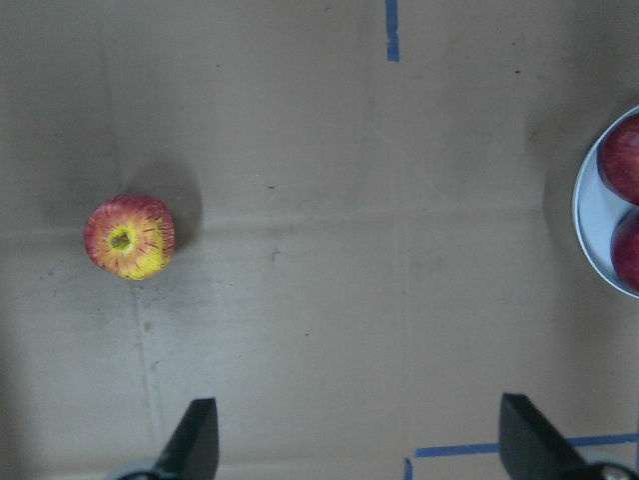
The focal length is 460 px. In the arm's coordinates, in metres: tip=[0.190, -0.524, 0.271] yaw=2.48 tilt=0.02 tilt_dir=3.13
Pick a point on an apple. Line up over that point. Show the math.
Apple: at (130, 232)
Going straight down, the gripper lands at: (331, 278)
Gap right in the picture ≈ -0.157 m
Gap up in the picture ≈ 0.052 m
Picture right, in the arm's axes = (cos(yaw), sin(yaw)) = (cos(2.48), sin(2.48)) = (-0.789, 0.614)
Picture up, in the arm's axes = (-sin(yaw), cos(yaw)) = (-0.614, -0.789)
Move = gap right * picture right + gap up * picture up = -0.157 * (-0.789, 0.614) + 0.052 * (-0.614, -0.789) = (0.092, -0.137) m
Goal = tip + move = (0.190, -0.524) + (0.092, -0.137) = (0.282, -0.661) m
Distance to move = sqrt(0.092^2 + (-0.137)^2) = 0.165 m
Lined up before moving (within 0.02 m)? 0.165 >= 0.02, so no
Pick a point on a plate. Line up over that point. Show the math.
Plate: at (600, 209)
Going straight down, the gripper lands at: (331, 278)
Gap right in the picture ≈ 0.242 m
Gap up in the picture ≈ 0.058 m
Picture right, in the arm's axes = (cos(yaw), sin(yaw)) = (cos(2.48), sin(2.48)) = (-0.789, 0.614)
Picture up, in the arm's axes = (-sin(yaw), cos(yaw)) = (-0.614, -0.789)
Move = gap right * picture right + gap up * picture up = 0.242 * (-0.789, 0.614) + 0.058 * (-0.614, -0.789) = (-0.227, 0.103) m
Goal = tip + move = (0.190, -0.524) + (-0.227, 0.103) = (-0.037, -0.421) m
Distance to move = sqrt((-0.227)^2 + 0.103^2) = 0.249 m
Lined up before moving (within 0.02 m)? 0.249 >= 0.02, so no
